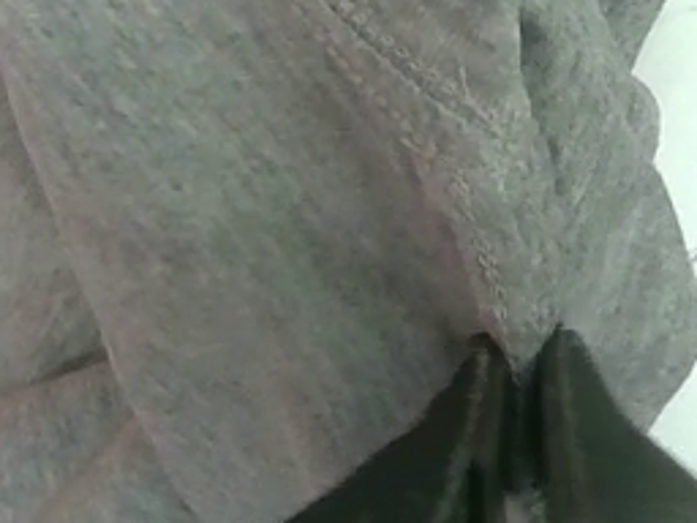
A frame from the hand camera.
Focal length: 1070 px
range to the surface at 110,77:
152 millimetres.
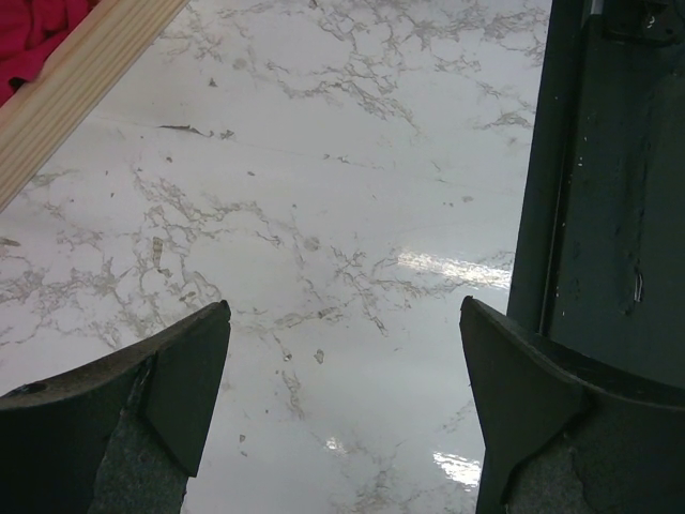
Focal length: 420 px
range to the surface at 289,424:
324 millimetres.
